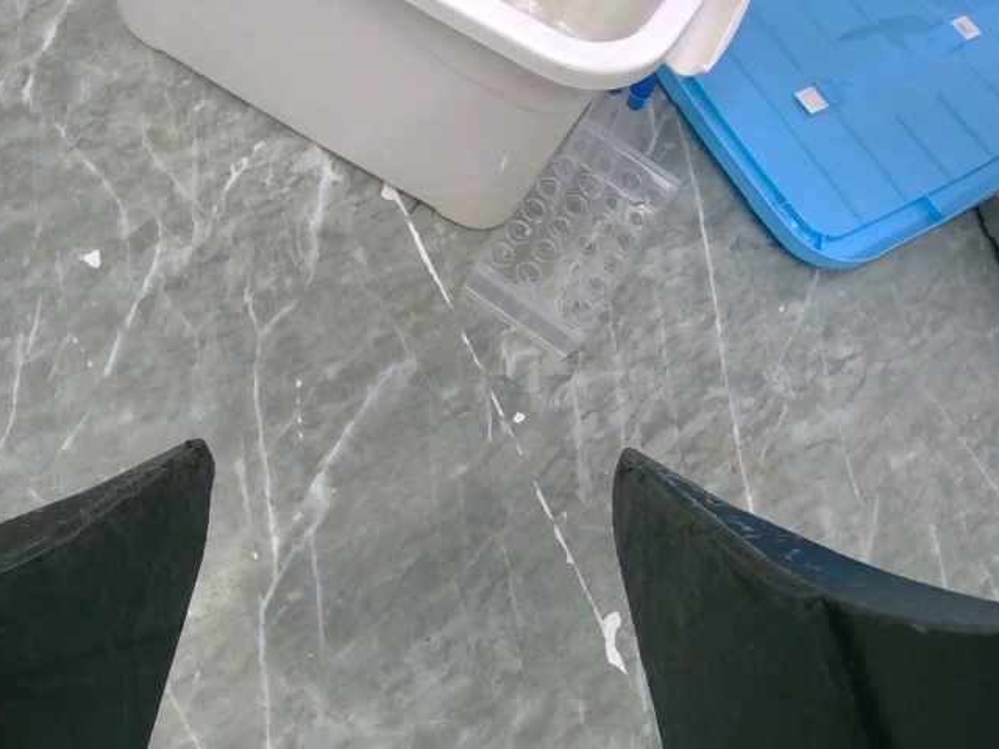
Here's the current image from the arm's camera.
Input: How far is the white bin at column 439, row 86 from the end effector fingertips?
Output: 222mm
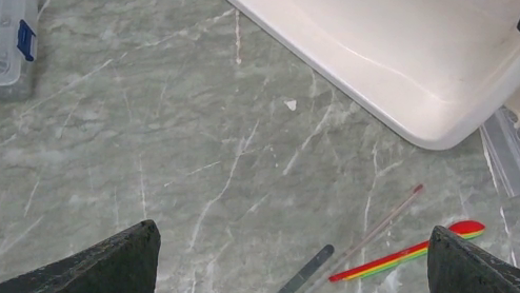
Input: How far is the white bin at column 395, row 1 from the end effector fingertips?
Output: 307mm
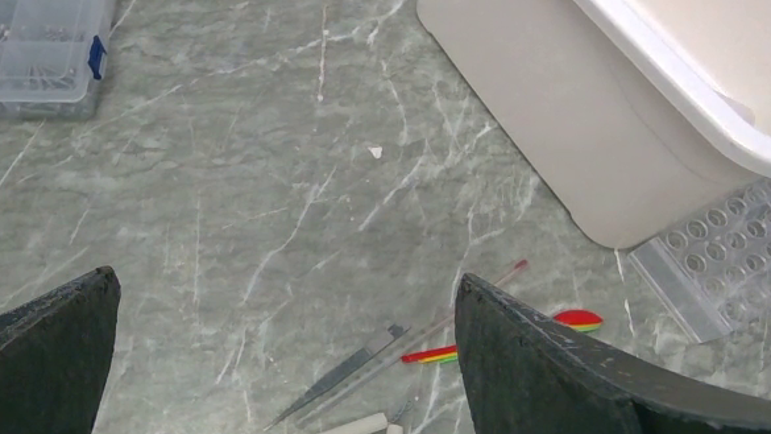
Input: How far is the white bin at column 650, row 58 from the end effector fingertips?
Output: 234mm
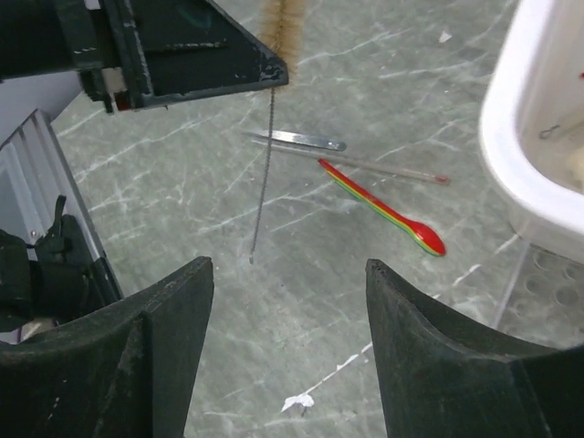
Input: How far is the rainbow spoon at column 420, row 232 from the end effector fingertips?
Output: 210mm
